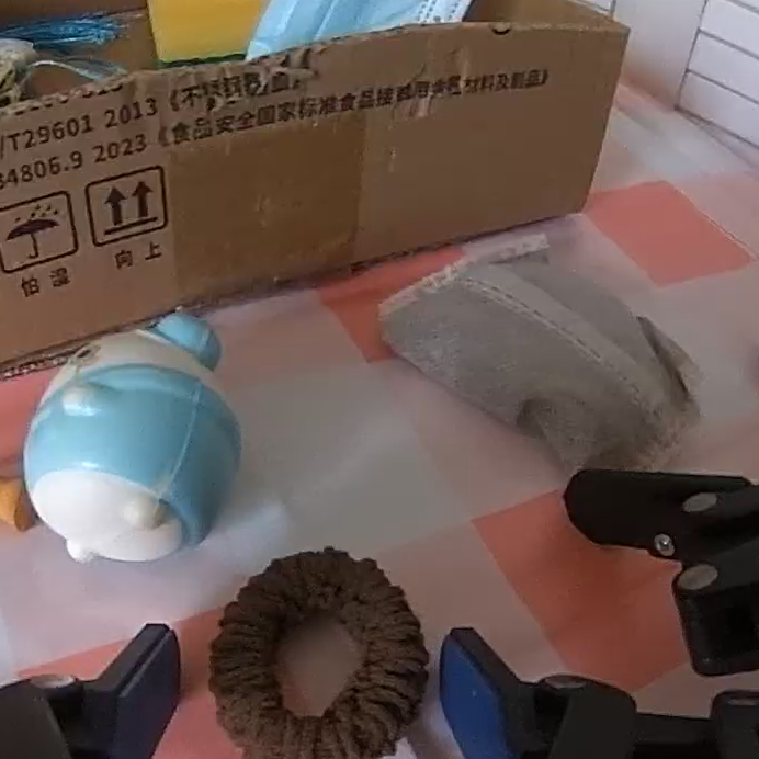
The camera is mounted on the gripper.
<question>Going by the picture, should the yellow sponge be shifted left or right to make it less off-centre?</question>
<answer>right</answer>
<question>If I push the yellow sponge from its right side, will it move away from the centre or toward the centre of the photo?</question>
<answer>away from the centre</answer>
<question>If a divider were set up midway between the brown scrunchie and the pale blue plush toy, which compartment would the brown scrunchie end up in, from the camera's view: right or left?</question>
<answer>right</answer>
<question>Rotating the image by a half turn, which half holds the pale blue plush toy, left or right?</question>
<answer>right</answer>
<question>If a robot cleared objects in order of distance from the camera, farthest first, would the yellow sponge be cleared before the pale blue plush toy?</question>
<answer>yes</answer>
<question>If pixel rows were numbered from the bottom of the photo upward, which of the pale blue plush toy or the yellow sponge would sit on a lower-numbered row?</question>
<answer>the pale blue plush toy</answer>
